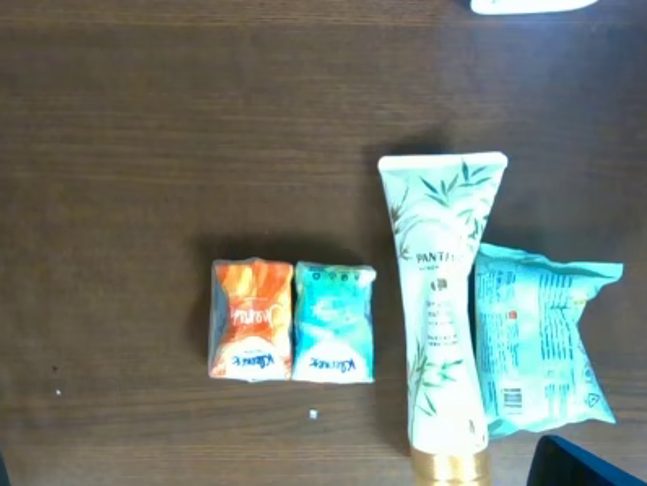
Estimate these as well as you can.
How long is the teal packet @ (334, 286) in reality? 7.3 cm
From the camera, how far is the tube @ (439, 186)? 32.1 cm
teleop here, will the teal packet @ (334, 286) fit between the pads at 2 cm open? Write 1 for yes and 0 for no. 0
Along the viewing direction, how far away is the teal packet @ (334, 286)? 32.5 cm
